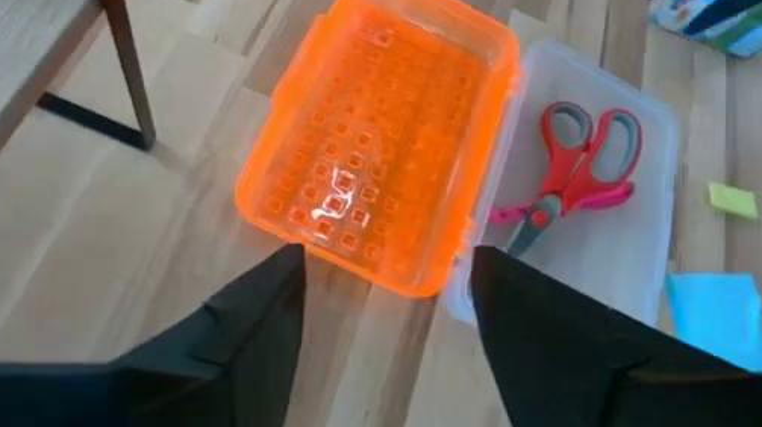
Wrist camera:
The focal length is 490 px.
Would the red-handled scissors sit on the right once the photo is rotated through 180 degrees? no
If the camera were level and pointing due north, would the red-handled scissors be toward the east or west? east
